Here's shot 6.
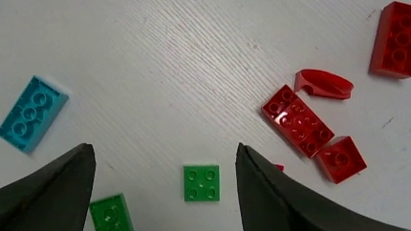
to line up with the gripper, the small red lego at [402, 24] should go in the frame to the left.
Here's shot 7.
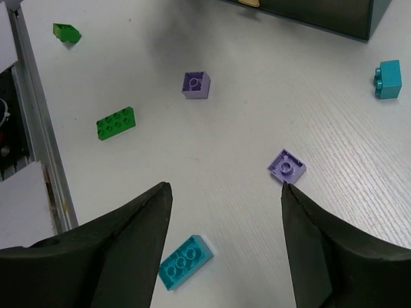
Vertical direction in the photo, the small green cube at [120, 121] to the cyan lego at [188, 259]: down.
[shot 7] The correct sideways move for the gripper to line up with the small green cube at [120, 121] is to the left.
